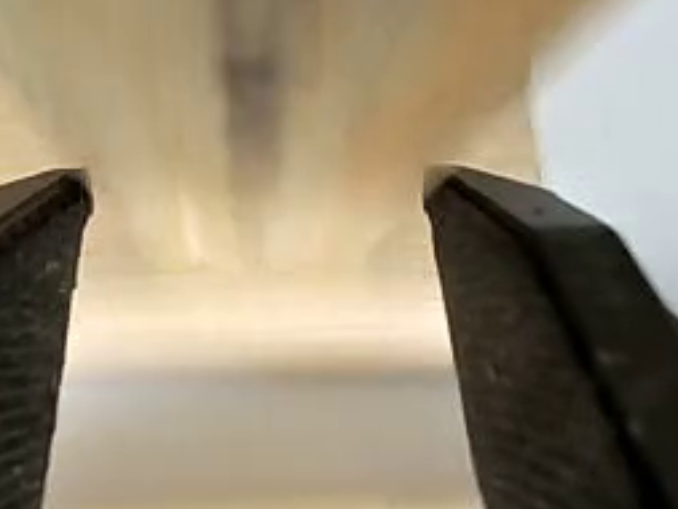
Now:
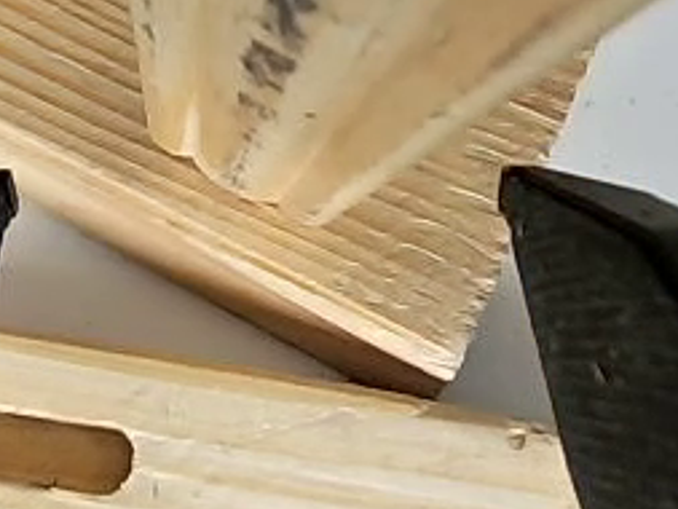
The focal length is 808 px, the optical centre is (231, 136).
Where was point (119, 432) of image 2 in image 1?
out of view
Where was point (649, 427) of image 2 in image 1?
on the gripper
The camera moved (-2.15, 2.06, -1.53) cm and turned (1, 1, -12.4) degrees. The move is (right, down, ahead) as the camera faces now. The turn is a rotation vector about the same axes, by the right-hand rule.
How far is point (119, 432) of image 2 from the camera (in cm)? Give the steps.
Match in image 1: out of view, so can't triangulate
Depth ≈ 13.3 cm
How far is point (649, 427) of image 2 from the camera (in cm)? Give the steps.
Match in image 1: it moves with the camera, so can't triangulate
Depth ≈ 6.8 cm
